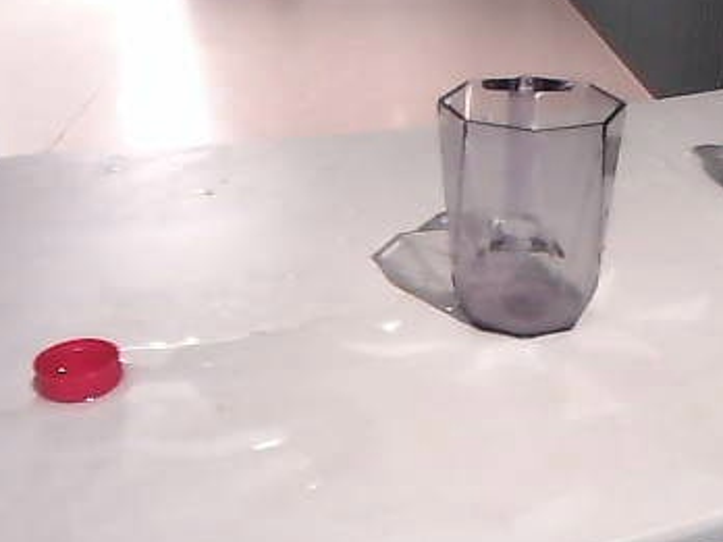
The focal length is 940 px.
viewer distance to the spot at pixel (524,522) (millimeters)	323
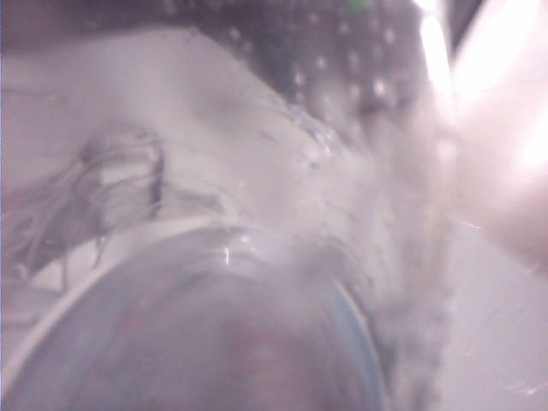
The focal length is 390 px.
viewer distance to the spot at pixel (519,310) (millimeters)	290
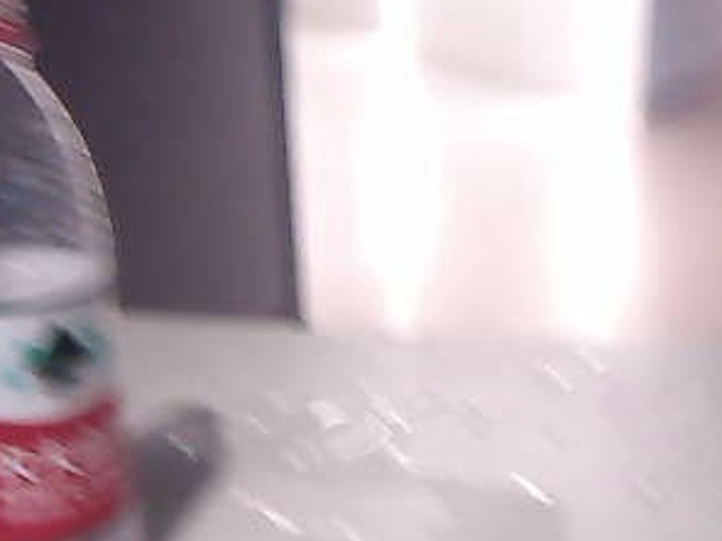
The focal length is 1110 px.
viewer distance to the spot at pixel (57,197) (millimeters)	398
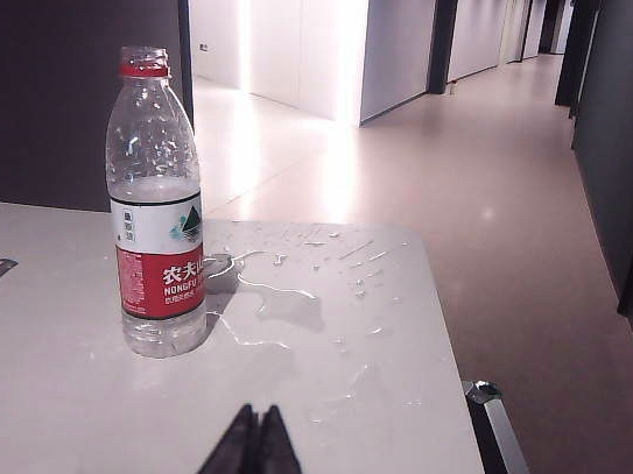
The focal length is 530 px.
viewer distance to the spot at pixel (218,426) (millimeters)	351
